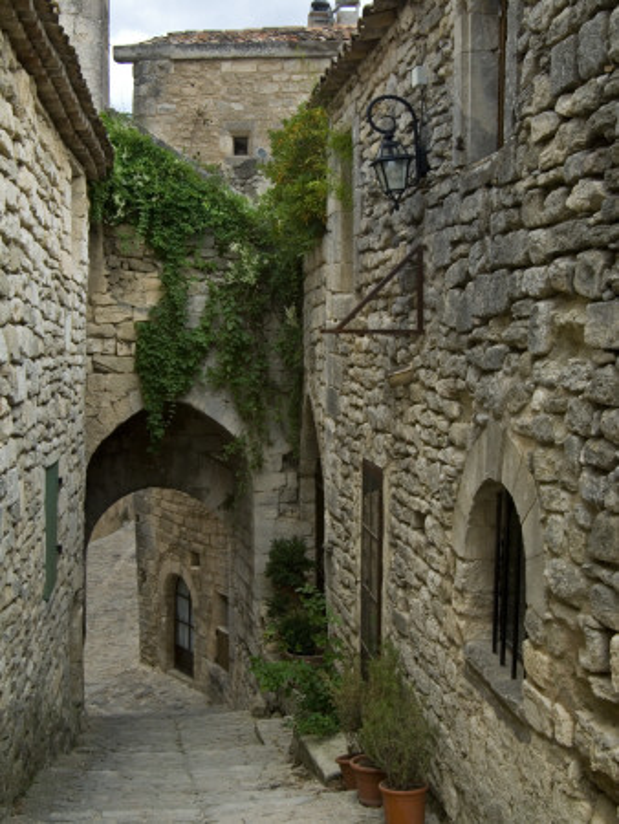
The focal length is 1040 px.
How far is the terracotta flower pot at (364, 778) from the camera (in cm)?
618.4
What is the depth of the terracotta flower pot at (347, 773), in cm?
661.3
